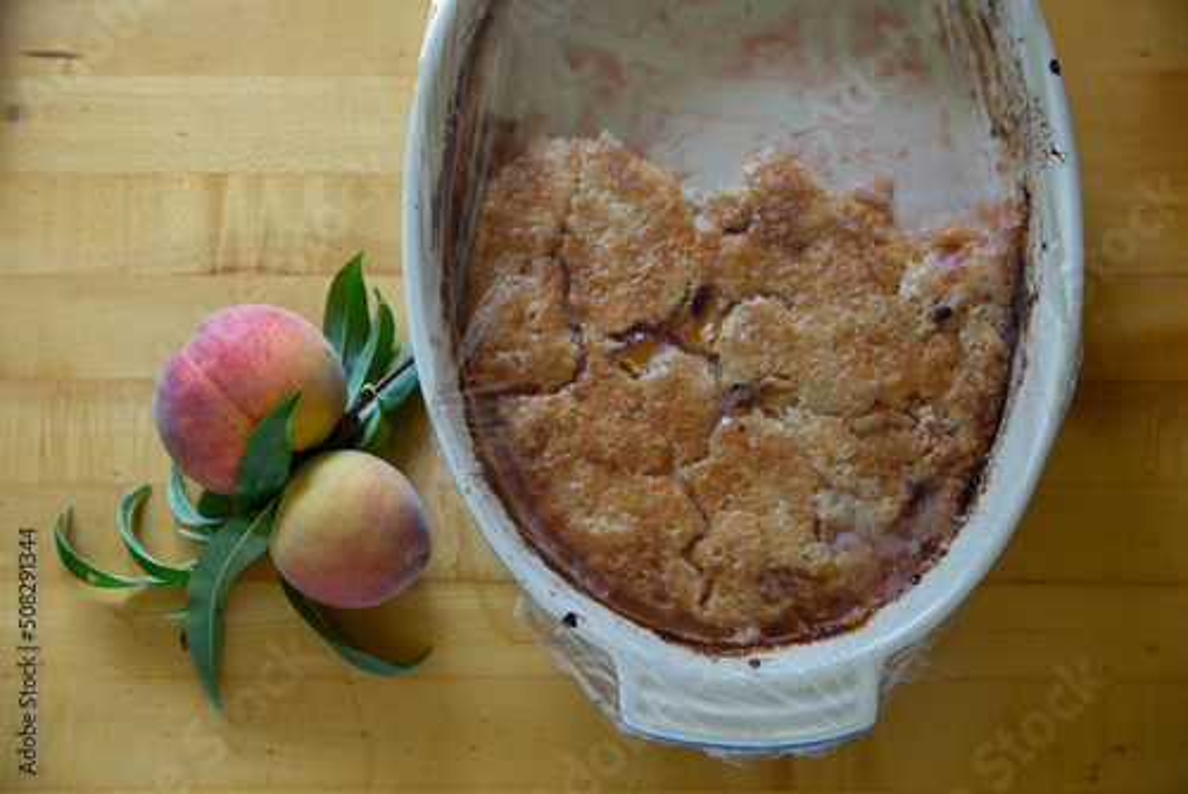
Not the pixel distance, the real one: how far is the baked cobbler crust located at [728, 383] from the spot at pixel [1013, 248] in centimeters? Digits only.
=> 11.9
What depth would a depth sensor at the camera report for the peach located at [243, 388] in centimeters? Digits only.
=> 51.3
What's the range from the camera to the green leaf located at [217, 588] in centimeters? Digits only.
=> 54.9
